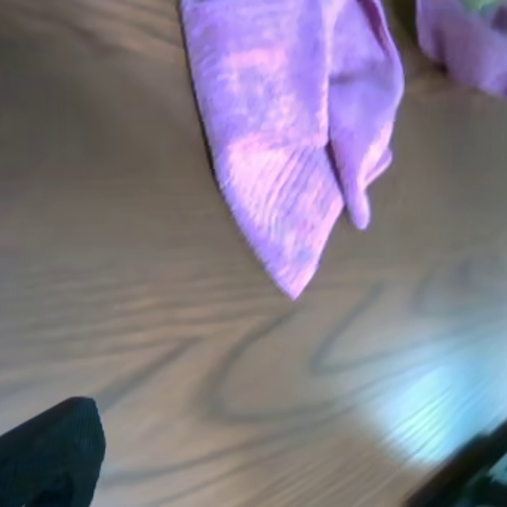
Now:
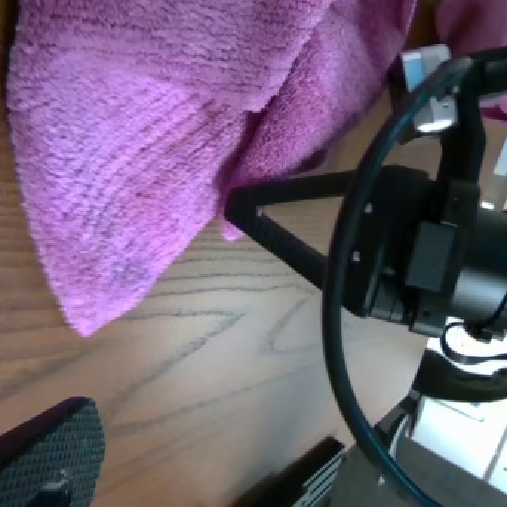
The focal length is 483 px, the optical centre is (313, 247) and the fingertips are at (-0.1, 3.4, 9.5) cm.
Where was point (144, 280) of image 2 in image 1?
[312, 259]
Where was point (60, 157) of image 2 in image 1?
[246, 202]
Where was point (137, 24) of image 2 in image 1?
[252, 128]
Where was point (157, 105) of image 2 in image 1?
[277, 166]
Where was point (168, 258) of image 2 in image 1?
[320, 245]
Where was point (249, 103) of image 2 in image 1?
[317, 141]
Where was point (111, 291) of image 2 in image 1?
[296, 266]
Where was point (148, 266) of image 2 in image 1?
[311, 250]
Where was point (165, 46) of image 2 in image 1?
[267, 131]
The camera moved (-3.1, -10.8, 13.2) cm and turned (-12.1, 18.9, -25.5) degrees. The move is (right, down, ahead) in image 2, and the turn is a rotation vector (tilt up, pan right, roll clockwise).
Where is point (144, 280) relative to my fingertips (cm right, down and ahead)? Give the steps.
Match in image 1: (312, 259)
Lens distortion: small
With the camera's turn undone = (312, 259) rotated by (12.1, -18.9, 25.5) degrees = (168, 117)
Disparity in y = 117 - 280 = -163 px
Pixels from centre = 117 - 247 = -130 px
Depth = (focal length × move down - pixels from centre × move ahead) / disparity = (483 × (-10.8) - (-130) × 13.2) / (-163) = (-5216.4 - (-1716)) / (-163) = -3500.4 / (-163) = 21.5 cm
Right of the camera = (x - centre x) × depth / focal length = (144 - 313) × 21.5 / 483 = -7.5 cm
Down from the camera = (y - centre y) × depth / focal length = (280 - 247) × 21.5 / 483 = 1.5 cm
Offset = (right, down, depth) - fingertips = (-7.5, 1.5, 21.5) - (-0.1, 3.4, 9.5) = (-7.4, -1.9, 12.0) cm
Between the fingers? no
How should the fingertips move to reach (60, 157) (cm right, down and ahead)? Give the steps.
Match in image 1: (246, 202)
Lens distortion: small
With the camera's turn undone = (246, 202) rotated by (12.1, -18.9, 25.5) degrees = (122, 20)
Disparity in y = 20 - 157 = -137 px
Pixels from centre = 20 - 247 = -227 px
Depth = (focal length × move down - pixels from centre × move ahead) / disparity = (483 × (-10.8) - (-227) × 13.2) / (-137) = (-5216.4 - (-2996.4)) / (-137) = -2220 / (-137) = 16.2 cm
Right of the camera = (x - centre x) × depth / focal length = (60 - 313) × 16.2 / 483 = -8.5 cm
Down from the camera = (y - centre y) × depth / focal length = (157 - 247) × 16.2 / 483 = -3.0 cm
Offset = (right, down, depth) - fingertips = (-8.5, -3.0, 16.2) - (-0.1, 3.4, 9.5) = (-8.4, -6.4, 6.7) cm
Between the fingers? no
